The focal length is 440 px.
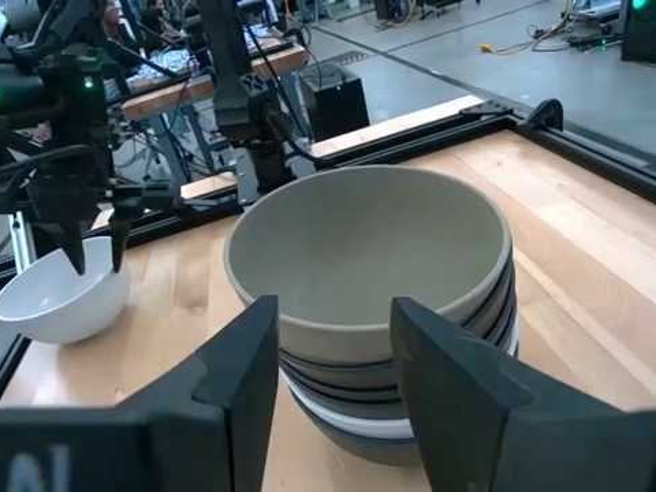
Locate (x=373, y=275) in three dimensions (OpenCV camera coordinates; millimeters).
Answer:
(32, 20, 314)

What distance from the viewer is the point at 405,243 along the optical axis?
1.004 ft

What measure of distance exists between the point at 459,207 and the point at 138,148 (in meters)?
2.048

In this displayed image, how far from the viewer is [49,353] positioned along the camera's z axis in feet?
1.648

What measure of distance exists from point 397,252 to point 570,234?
0.254 m

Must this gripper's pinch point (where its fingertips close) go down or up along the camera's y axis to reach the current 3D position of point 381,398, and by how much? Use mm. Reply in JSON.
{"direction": "down", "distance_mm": 56}

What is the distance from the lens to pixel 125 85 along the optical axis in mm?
1920

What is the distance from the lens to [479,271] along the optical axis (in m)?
0.264

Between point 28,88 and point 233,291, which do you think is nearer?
point 28,88

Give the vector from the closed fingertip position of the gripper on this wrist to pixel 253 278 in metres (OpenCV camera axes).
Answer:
(-0.049, 0.001, 0.155)

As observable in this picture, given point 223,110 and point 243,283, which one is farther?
point 223,110

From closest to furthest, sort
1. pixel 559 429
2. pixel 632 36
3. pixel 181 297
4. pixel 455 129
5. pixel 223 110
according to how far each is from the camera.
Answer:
pixel 559 429 → pixel 181 297 → pixel 223 110 → pixel 455 129 → pixel 632 36

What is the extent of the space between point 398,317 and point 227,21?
56.1cm

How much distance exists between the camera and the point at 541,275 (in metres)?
0.428

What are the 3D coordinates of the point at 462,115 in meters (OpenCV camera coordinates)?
(0.219, -0.214, 0.740)

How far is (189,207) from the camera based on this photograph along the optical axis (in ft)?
2.226

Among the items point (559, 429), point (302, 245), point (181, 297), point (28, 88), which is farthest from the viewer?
point (181, 297)

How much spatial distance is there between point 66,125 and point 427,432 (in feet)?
1.400

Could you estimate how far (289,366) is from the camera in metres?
0.236

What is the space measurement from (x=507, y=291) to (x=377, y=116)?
3.258m

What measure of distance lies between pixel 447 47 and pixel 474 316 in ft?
16.099

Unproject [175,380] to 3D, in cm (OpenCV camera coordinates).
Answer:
(-2.2, 2.0, 6.4)

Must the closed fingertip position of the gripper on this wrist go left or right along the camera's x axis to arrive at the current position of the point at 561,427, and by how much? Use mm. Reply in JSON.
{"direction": "right", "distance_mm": 22}

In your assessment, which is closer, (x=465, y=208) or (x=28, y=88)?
(x=465, y=208)

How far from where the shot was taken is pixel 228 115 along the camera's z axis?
1.955ft

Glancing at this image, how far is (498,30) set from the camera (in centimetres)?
456.8

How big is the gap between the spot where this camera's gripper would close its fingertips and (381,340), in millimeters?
94
